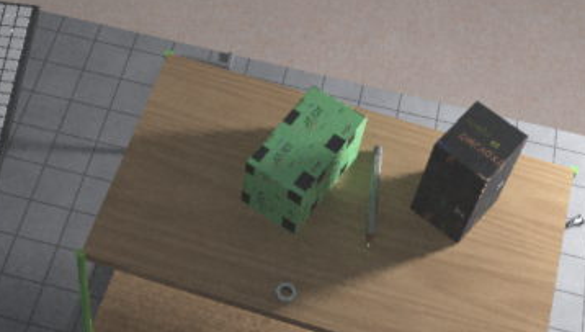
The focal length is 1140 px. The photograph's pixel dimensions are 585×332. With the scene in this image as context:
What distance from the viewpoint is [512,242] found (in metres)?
1.224

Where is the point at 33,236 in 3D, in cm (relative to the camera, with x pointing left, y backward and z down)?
(32.1, -140.3, 8.7)

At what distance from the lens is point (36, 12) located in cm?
157.8

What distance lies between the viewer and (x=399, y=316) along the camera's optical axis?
1162 millimetres

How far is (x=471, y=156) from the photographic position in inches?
44.32

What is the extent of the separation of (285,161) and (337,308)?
0.515ft

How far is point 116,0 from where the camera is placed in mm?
2551

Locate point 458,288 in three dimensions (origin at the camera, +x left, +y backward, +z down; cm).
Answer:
(-16.9, -118.7, 12.5)

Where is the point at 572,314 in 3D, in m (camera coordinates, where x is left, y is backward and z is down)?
(-0.342, -1.428, 0.182)

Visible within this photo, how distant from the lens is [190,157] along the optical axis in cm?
123.7

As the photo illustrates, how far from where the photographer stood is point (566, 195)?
1264mm

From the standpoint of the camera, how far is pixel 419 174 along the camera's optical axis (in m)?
1.258

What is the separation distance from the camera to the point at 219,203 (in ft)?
3.969
